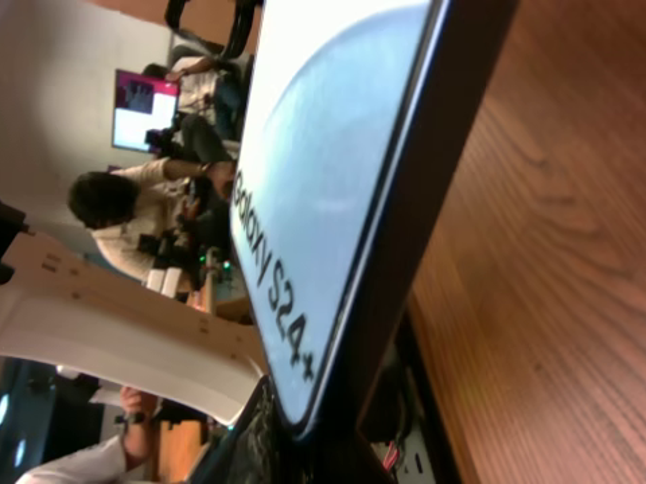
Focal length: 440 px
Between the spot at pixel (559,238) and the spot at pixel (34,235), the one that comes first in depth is the spot at pixel (34,235).
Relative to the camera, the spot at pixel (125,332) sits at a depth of 26.5 centimeters.
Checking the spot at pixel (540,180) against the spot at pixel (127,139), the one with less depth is the spot at pixel (540,180).
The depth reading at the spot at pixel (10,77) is 333.1 centimeters.
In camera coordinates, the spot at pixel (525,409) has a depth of 31.3 centimeters.
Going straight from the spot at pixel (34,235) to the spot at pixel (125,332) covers 8.3 centimeters.
